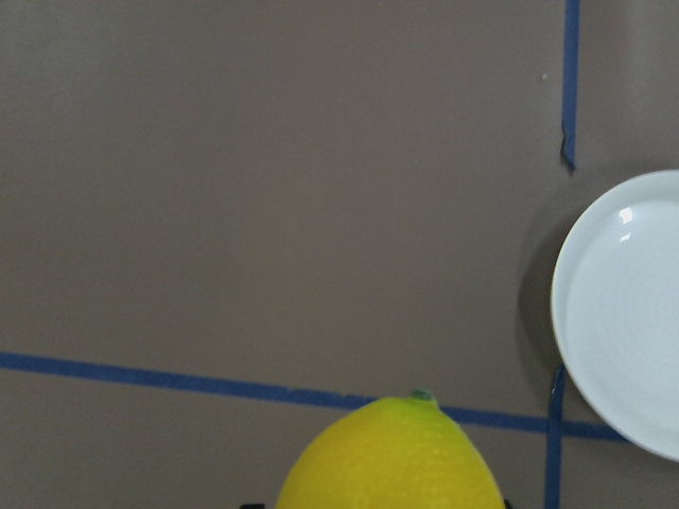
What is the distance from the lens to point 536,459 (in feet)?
1.010

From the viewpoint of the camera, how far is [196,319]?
0.314 m

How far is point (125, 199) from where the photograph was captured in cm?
32.3

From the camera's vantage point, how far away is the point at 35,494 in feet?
0.966

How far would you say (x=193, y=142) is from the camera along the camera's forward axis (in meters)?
0.331

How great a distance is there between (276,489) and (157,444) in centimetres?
7.8

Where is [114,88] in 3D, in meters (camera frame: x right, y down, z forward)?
(-0.153, -0.115, 0.335)

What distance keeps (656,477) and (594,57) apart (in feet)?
0.934

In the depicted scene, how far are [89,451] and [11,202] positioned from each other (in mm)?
167

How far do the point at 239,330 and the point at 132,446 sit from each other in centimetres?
9.4

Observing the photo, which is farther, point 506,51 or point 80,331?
point 506,51

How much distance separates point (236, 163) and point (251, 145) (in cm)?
1.6

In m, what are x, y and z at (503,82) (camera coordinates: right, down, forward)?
(0.114, -0.122, 0.344)

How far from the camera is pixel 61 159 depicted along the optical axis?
32.6 cm

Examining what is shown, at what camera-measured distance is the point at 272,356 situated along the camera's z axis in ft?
1.024

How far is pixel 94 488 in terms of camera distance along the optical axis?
29.6cm

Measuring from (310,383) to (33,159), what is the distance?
23.4cm

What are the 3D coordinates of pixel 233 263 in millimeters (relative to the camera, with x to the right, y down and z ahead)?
(-69, 4, 320)

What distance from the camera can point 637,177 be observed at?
323 millimetres

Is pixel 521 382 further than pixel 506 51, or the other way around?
pixel 506 51
